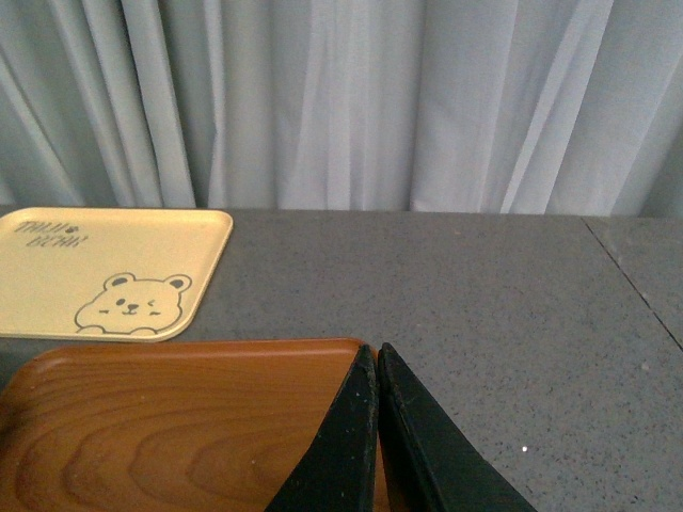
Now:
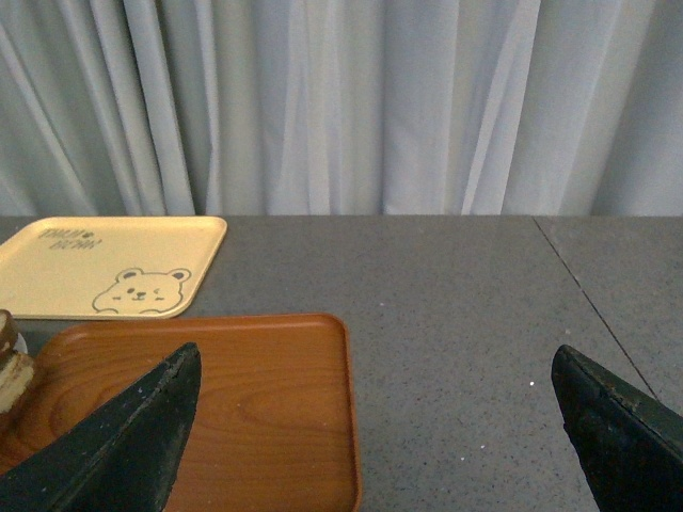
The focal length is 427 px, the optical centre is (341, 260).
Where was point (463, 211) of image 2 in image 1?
[503, 209]
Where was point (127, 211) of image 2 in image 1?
[118, 201]
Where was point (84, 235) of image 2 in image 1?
[68, 229]
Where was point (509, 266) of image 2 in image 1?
[562, 278]
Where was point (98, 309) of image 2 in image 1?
[81, 326]
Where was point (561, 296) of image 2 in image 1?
[629, 317]
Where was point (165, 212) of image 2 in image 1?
[162, 204]
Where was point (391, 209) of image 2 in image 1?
[420, 205]
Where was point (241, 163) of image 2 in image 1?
[250, 150]
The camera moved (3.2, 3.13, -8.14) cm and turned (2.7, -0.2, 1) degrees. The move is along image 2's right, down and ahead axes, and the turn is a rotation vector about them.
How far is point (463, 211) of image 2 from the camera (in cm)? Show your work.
Same point in image 1: (503, 209)
Lens distortion: small
Without the rotation = (503, 209) rotated by (-2.7, 0.2, -1) degrees = (503, 226)
Disparity in x = 503 - 463 = 40 px
Pixels from centre = 503 - 341 = 162 px
Depth = (focal length · move right - pixels from centre · move ahead) / disparity = (427 · 3.2 - 162 · (-8.14)) / 40 = (1366.4 - (-1318.68)) / 40 = 2685.08 / 40 = 67.1 cm
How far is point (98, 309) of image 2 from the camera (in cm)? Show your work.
Same point in image 1: (81, 326)
Lens distortion: small
Without the rotation = (81, 326) rotated by (-2.7, 0.2, -1) degrees = (82, 351)
Disparity in y = 351 - 309 = 42 px
Pixels from centre = 351 - 260 = 91 px
Depth = (focal length · move down - pixels from centre · move ahead) / disparity = (427 · 3.13 - 91 · (-8.14)) / 42 = (1336.51 - (-740.74)) / 42 = 2077.25 / 42 = 49.5 cm
